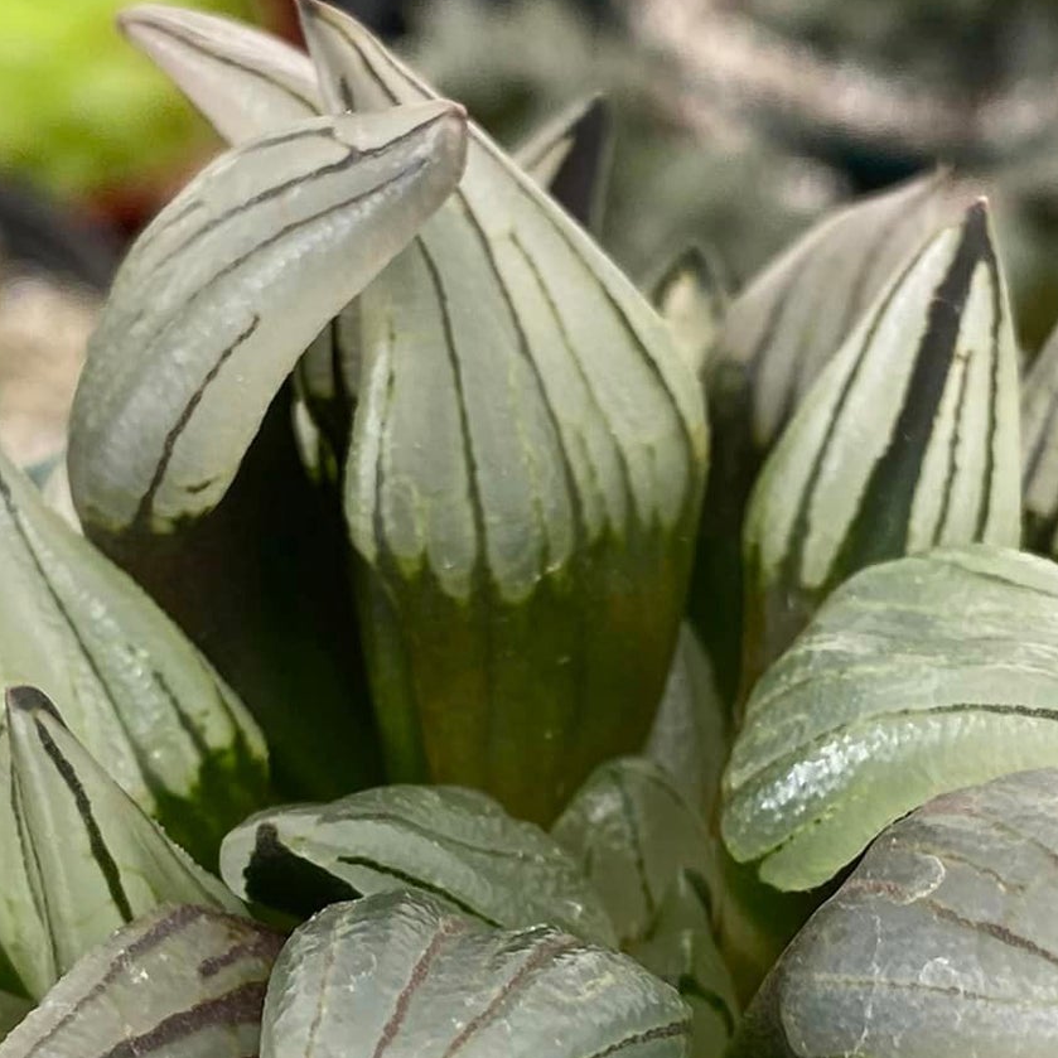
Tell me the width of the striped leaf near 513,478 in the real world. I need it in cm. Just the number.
1.5
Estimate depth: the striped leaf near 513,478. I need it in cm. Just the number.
14.1
